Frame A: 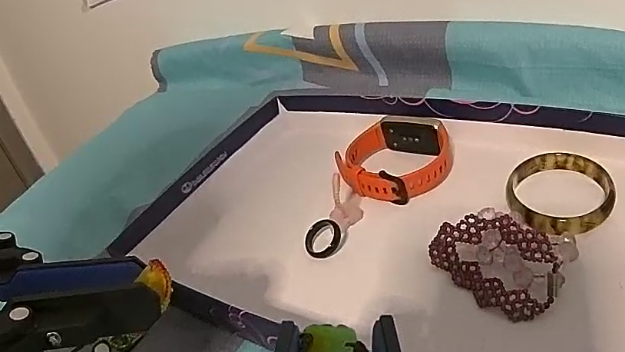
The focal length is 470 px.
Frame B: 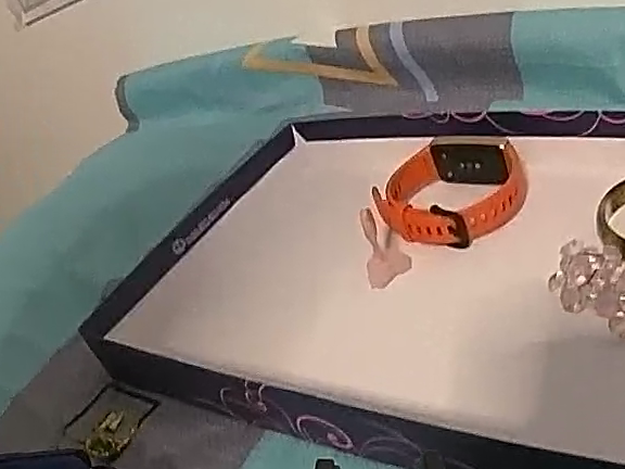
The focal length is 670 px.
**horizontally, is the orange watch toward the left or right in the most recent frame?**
Right.

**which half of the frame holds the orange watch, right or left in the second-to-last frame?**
Right.

